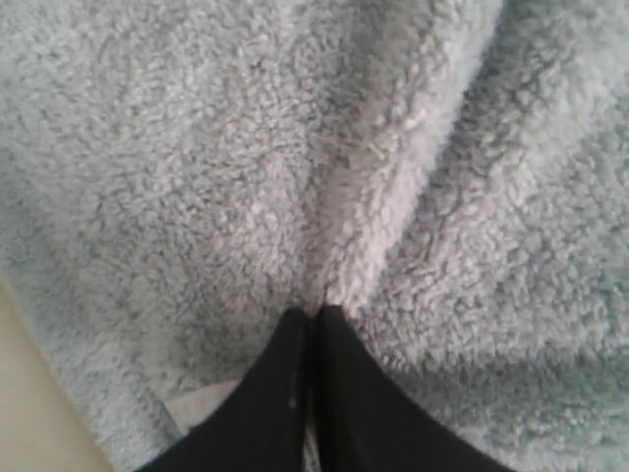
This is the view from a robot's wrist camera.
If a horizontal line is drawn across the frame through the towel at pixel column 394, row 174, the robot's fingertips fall below it.
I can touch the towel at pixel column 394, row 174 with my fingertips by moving 1.8 centimetres right, 4.4 centimetres up and 0.1 centimetres back.
